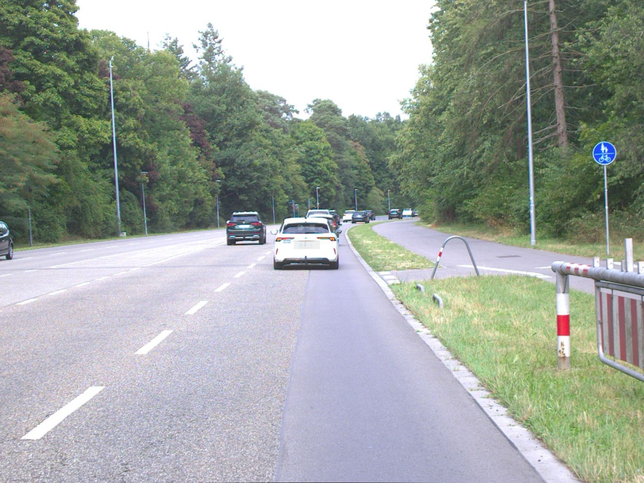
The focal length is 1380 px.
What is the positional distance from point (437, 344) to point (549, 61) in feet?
144

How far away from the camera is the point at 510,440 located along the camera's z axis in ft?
31.4

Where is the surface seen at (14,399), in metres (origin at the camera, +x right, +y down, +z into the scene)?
(-2.65, 1.35, 11.87)

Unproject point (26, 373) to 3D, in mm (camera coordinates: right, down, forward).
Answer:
(-2982, 1320, 13896)

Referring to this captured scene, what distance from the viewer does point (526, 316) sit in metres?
19.8

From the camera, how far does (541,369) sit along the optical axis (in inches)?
527

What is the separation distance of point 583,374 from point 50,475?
6.07m

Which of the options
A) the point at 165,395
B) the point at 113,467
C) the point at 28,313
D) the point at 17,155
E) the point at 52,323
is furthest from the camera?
the point at 17,155

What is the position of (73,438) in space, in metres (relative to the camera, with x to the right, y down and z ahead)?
(-1.76, 1.38, 9.73)

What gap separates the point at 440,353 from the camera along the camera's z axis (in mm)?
15411

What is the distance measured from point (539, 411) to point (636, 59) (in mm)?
31034

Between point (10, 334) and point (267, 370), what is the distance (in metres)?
5.68

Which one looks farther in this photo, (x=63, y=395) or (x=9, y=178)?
(x=9, y=178)

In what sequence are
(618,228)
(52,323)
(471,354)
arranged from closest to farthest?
(471,354), (52,323), (618,228)

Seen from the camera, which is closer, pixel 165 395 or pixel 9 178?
pixel 165 395

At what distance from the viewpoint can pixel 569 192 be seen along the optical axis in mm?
45589

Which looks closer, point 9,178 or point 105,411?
point 105,411

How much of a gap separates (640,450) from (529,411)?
5.21ft

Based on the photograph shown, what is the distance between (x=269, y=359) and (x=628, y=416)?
556 cm

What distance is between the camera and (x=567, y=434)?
9019mm

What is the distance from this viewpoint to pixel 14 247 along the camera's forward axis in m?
50.1

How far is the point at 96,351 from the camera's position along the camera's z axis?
1595 cm

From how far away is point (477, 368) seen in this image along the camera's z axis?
13500mm
